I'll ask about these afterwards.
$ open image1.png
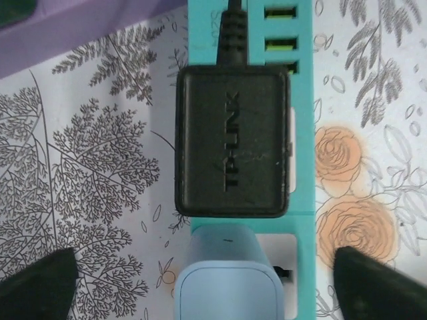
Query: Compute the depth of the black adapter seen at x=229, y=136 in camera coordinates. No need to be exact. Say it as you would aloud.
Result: six centimetres
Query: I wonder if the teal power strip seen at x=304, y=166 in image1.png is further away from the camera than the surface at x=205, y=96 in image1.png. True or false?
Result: true
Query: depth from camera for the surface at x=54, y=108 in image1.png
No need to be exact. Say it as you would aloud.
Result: fourteen centimetres
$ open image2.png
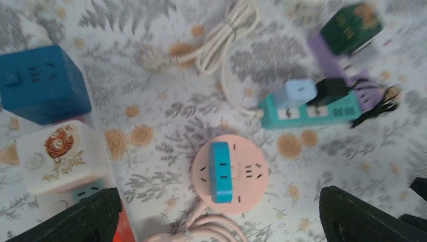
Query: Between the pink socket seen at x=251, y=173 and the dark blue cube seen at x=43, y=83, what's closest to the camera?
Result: the dark blue cube
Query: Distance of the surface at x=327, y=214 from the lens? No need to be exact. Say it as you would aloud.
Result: nine centimetres
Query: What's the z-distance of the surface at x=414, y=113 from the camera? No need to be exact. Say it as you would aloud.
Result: forty-one centimetres
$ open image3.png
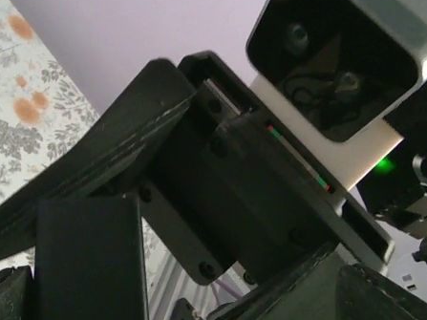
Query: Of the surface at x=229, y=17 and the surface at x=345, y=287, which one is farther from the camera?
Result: the surface at x=229, y=17
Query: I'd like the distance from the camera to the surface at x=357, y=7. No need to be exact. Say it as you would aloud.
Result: ten centimetres
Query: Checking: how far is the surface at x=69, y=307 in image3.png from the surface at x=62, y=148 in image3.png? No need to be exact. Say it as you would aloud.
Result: fifty-three centimetres
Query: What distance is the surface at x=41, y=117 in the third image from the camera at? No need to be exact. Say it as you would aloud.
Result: fifty-eight centimetres
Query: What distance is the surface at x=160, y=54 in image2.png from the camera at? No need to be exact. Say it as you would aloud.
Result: thirty-one centimetres
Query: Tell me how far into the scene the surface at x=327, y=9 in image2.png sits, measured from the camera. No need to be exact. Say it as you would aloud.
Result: forty-four centimetres
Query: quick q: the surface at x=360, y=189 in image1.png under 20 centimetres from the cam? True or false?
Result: true
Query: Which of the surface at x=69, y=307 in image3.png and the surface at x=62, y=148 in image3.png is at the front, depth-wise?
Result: the surface at x=69, y=307 in image3.png
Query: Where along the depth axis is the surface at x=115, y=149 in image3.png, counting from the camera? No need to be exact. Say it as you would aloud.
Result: twelve centimetres
